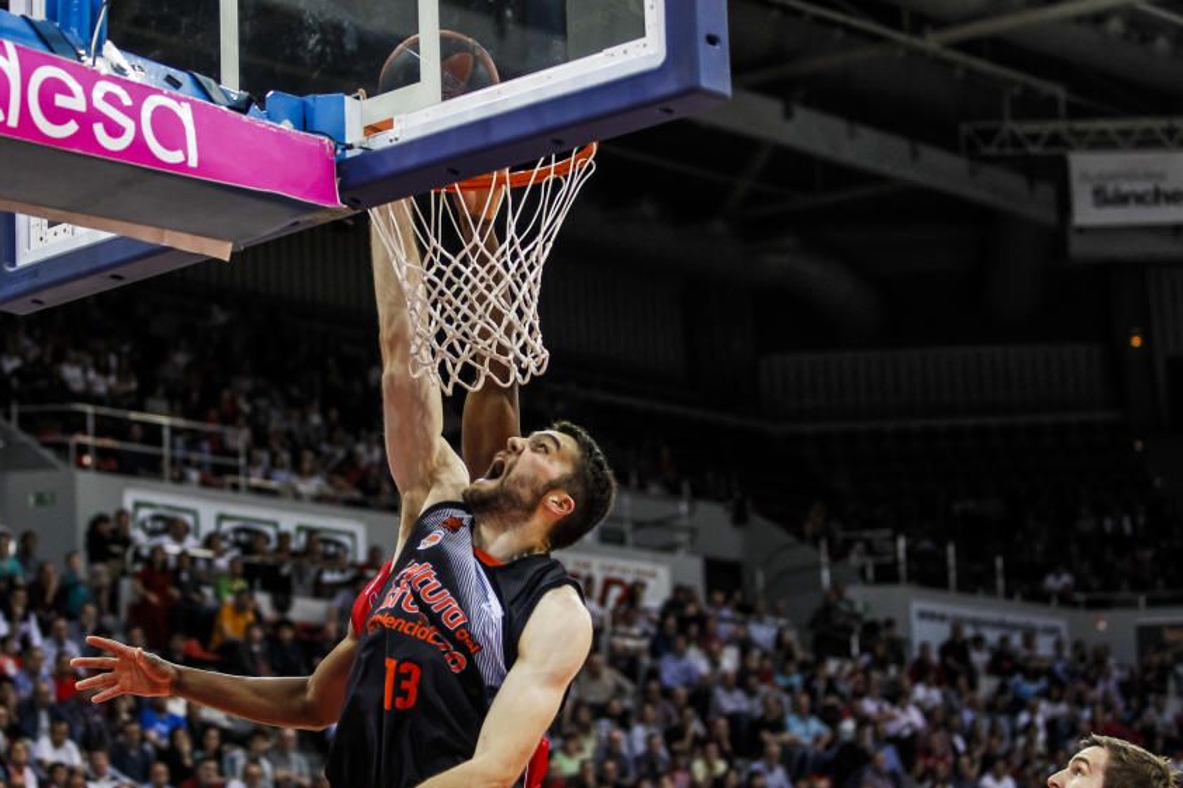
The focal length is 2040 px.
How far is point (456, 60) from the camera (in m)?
4.762
